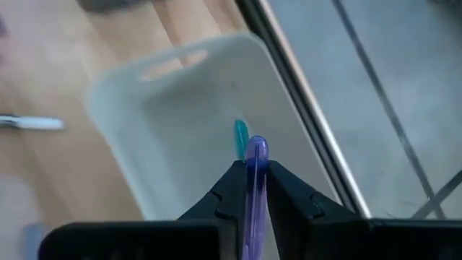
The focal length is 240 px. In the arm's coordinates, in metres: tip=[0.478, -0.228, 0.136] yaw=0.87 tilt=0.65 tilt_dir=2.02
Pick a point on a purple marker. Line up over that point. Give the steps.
Purple marker: at (254, 184)
Where the gripper would land: (207, 177)
Error right in the image ≈ -0.004 m
Error up in the image ≈ -0.007 m
Image right, in the arm's axes = (cos(yaw), sin(yaw)) = (cos(0.87), sin(0.87)) = (0.645, 0.764)
Image up, in the arm's axes = (-sin(yaw), cos(yaw)) = (-0.764, 0.645)
Move = error right × image right + error up × image up = -0.004 × (0.645, 0.764) + (-0.007) × (-0.764, 0.645) = (0.003, -0.008) m
Target = tip + move = (0.478, -0.228) + (0.003, -0.008) = (0.481, -0.236) m
Distance to move = √(0.003² + (-0.008)²) = 0.009 m
Lined up before moving (within 0.02 m)? 0.009 < 0.02, so yes
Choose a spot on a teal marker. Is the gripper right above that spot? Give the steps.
Teal marker: at (240, 137)
Where the gripper would land: (207, 177)
Error right in the image ≈ 0.033 m
Error up in the image ≈ 0.041 m
Image right, in the arm's axes = (cos(yaw), sin(yaw)) = (cos(0.87), sin(0.87)) = (0.645, 0.764)
Image up, in the arm's axes = (-sin(yaw), cos(yaw)) = (-0.764, 0.645)
Move = error right × image right + error up × image up = 0.033 × (0.645, 0.764) + 0.041 × (-0.764, 0.645) = (-0.010, 0.052) m
Target = tip + move = (0.478, -0.228) + (-0.010, 0.052) = (0.468, -0.176) m
Distance to move = √((-0.010)² + 0.052²) = 0.053 m
Lined up (within 0.02 m)? 0.053 ≥ 0.02, so no
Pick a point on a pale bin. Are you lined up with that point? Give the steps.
Pale bin: at (209, 122)
Where the gripper would land: (207, 177)
Error right in the image ≈ 0.000 m
Error up in the image ≈ 0.055 m
Image right, in the arm's axes = (cos(yaw), sin(yaw)) = (cos(0.87), sin(0.87)) = (0.645, 0.764)
Image up, in the arm's axes = (-sin(yaw), cos(yaw)) = (-0.764, 0.645)
Move = error right × image right + error up × image up = 0.000 × (0.645, 0.764) + 0.055 × (-0.764, 0.645) = (-0.042, 0.035) m
Target = tip + move = (0.478, -0.228) + (-0.042, 0.035) = (0.436, -0.193) m
Distance to move = √((-0.042)² + 0.035²) = 0.055 m
Lined up (within 0.02 m)? 0.055 ≥ 0.02, so no
